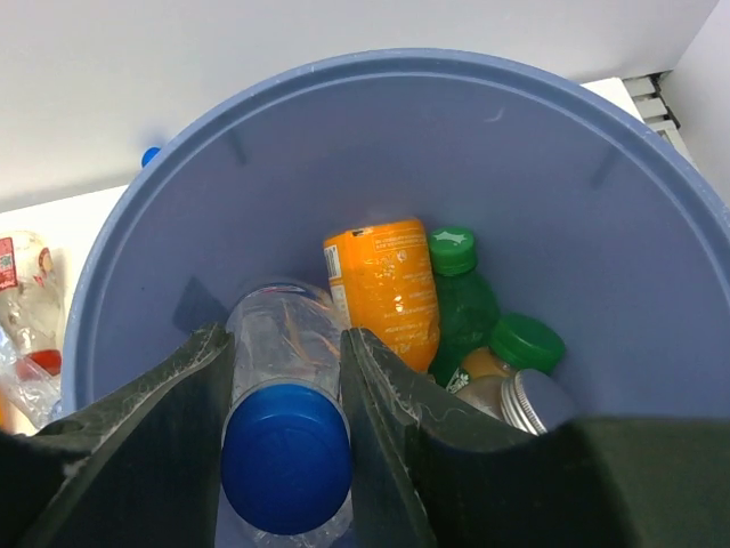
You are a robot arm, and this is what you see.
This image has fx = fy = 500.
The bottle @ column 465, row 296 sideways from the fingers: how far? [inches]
4.2 inches to the right
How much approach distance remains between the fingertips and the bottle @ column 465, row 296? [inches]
3.9 inches
